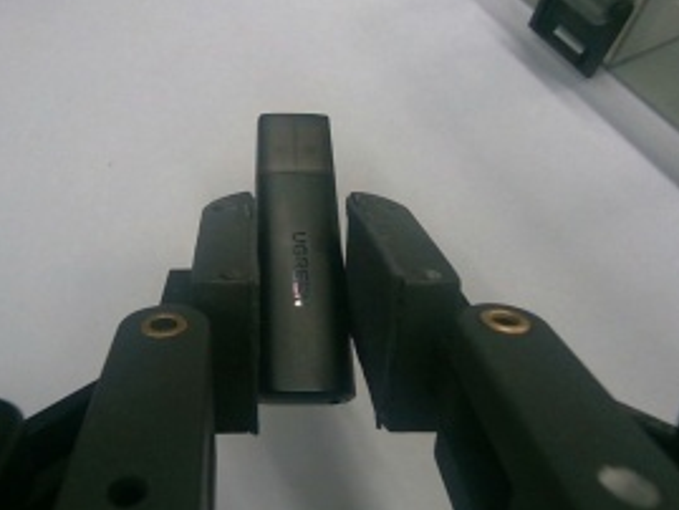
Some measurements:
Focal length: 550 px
the spot at <602, 296> z-depth: 145 millimetres
the spot at <354, 147> ↔ the spot at <397, 6> distance: 67 millimetres
3D dist the spot at <220, 112> to the spot at <602, 296>: 120 millimetres
